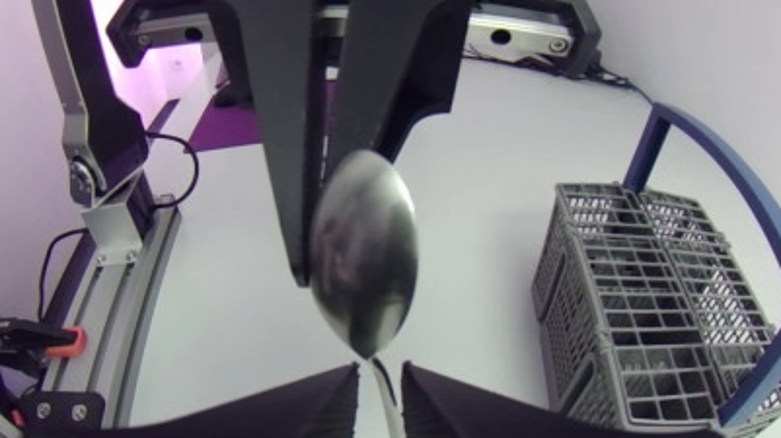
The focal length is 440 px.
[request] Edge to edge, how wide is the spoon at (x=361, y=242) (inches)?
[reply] 0.8
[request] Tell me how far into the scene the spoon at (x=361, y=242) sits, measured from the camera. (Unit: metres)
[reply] 0.076
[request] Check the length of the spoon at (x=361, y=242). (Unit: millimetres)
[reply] 41
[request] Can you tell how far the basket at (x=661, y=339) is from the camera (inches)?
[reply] 9.1
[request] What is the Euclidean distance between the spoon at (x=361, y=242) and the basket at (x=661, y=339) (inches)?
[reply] 9.4
